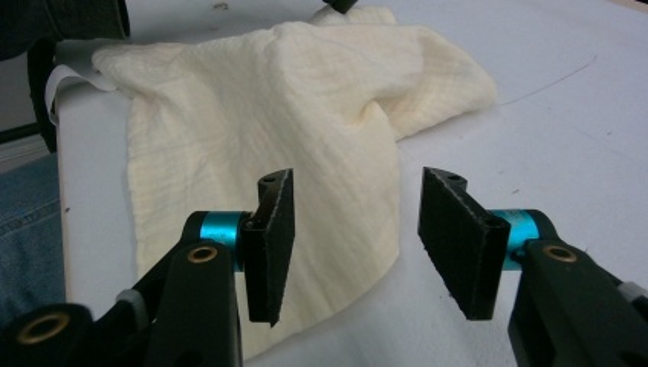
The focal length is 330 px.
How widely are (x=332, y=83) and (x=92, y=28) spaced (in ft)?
0.757

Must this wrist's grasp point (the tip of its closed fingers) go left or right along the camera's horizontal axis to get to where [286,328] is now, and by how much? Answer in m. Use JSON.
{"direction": "left", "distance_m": 0.024}

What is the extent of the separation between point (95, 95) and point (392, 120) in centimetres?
23.6

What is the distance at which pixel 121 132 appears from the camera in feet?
0.767

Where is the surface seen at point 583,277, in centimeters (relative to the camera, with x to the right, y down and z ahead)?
(4.7, 1.7, 6.0)

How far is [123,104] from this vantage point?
0.256m

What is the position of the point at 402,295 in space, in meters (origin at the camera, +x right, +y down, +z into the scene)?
(0.035, 0.050, 0.147)

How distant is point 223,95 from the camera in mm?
227

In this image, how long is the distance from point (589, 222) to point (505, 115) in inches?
3.50

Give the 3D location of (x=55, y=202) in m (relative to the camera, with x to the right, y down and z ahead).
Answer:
(-0.244, 0.018, 0.301)

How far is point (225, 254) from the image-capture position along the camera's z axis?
0.067 m

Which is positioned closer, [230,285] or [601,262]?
[230,285]

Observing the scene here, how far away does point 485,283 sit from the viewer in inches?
2.87

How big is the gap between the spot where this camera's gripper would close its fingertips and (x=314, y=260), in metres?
0.059

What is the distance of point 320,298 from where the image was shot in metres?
0.148

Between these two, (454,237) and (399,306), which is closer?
(454,237)

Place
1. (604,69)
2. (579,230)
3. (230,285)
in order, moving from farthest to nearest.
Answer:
(604,69), (579,230), (230,285)

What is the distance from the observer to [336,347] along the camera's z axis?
0.134 metres

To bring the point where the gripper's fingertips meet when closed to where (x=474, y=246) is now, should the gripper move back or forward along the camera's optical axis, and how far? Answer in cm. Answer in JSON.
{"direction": "back", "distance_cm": 3.9}

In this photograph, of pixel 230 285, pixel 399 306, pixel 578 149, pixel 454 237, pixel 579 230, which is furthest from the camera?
pixel 578 149

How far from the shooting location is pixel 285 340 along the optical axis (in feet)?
0.451

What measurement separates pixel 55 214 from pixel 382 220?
0.301 metres

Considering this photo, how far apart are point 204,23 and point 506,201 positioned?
32.8cm

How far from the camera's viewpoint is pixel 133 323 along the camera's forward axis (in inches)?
2.39

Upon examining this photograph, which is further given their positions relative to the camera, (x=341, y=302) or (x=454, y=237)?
(x=341, y=302)

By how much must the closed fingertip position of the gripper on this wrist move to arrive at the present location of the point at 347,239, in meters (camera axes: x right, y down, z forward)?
(0.003, 0.022, 0.054)

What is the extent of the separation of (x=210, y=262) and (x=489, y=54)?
0.296 m
